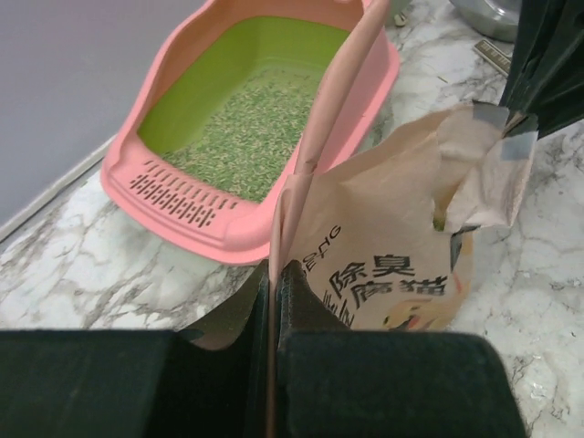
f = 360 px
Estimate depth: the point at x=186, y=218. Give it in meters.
0.371 m
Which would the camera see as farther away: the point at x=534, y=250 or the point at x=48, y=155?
the point at x=48, y=155
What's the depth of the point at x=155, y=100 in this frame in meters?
0.462 m
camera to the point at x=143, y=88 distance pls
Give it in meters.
0.438 m
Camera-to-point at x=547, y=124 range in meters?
0.222 m
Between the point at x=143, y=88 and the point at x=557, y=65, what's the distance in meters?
0.418 m
